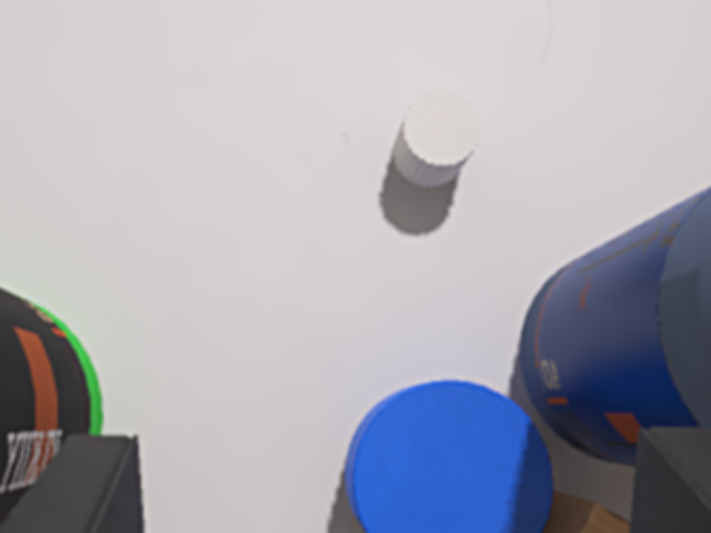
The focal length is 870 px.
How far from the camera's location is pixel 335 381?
234 millimetres

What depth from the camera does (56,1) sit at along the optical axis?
246 mm

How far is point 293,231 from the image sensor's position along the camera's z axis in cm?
24.0

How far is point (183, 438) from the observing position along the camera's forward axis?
0.228m

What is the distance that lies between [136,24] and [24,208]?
2.44 inches

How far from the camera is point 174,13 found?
0.815 feet

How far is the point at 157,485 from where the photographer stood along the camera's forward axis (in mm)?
226

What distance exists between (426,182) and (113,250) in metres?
0.088

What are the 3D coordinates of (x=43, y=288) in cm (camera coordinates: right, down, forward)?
(-8.5, 0.6, 23.2)

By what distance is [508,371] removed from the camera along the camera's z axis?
0.239 m

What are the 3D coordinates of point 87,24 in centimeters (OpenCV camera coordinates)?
(-7.7, -7.0, 24.6)

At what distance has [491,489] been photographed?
206 millimetres
